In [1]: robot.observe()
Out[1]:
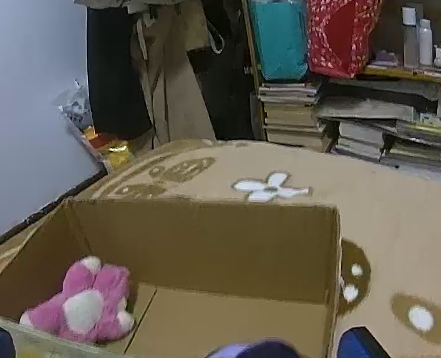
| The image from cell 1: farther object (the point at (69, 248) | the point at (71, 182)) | The point at (71, 182). |
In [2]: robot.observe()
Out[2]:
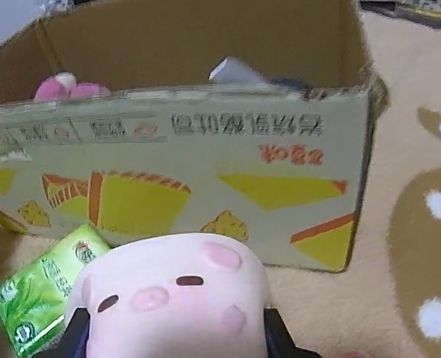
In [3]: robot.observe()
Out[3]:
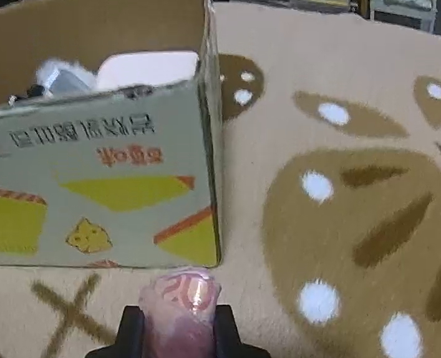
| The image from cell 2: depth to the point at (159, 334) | 9 centimeters. |
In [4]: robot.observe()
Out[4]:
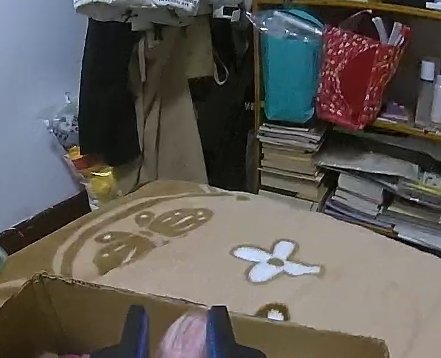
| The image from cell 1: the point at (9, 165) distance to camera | 117 centimeters. |
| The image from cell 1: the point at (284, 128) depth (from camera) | 125 centimeters. |
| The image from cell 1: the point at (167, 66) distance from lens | 121 centimeters. |
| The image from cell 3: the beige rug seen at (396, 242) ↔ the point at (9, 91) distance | 30 centimeters. |
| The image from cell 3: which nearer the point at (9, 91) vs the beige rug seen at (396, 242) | The beige rug seen at (396, 242). |
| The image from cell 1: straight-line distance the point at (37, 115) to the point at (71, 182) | 30 centimeters. |
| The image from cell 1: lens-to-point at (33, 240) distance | 29 centimeters. |
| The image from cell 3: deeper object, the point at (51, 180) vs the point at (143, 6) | The point at (143, 6). |
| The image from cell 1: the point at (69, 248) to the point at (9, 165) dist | 102 centimeters. |
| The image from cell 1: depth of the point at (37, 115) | 122 centimeters. |
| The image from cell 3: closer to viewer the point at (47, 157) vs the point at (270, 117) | The point at (47, 157). |
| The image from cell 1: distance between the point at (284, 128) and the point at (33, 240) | 104 centimeters. |
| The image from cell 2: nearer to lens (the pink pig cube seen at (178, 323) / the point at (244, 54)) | The pink pig cube seen at (178, 323). |
